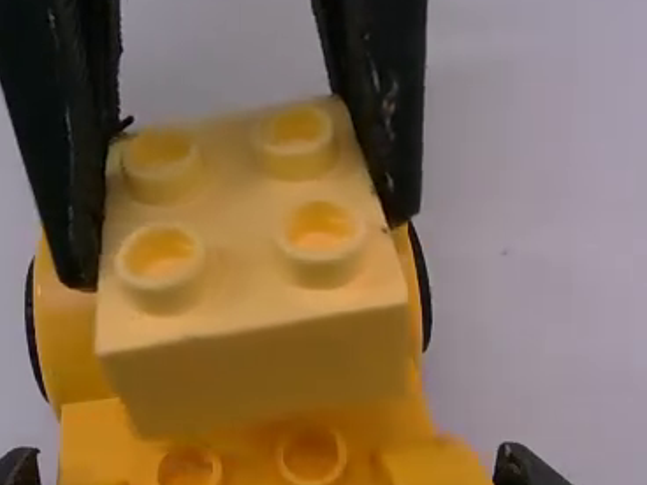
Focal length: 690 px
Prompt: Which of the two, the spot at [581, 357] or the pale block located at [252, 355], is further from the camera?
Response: the spot at [581, 357]

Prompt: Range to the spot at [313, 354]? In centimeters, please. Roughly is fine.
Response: 8 cm

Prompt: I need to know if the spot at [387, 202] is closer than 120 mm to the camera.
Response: yes

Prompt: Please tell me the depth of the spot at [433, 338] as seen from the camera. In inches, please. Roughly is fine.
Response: 5 in

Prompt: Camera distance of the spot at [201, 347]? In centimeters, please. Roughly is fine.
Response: 7 cm

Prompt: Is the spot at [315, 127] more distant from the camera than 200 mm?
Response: no

